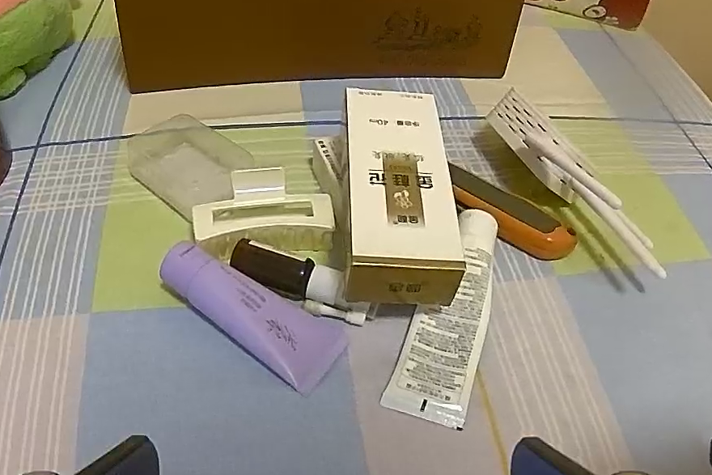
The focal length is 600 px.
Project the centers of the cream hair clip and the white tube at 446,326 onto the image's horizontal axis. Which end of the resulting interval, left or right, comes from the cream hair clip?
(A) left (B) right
A
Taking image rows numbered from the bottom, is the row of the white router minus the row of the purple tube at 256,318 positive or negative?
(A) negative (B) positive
B
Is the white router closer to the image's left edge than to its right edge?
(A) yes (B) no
B
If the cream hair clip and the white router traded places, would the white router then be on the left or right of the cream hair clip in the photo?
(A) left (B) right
A
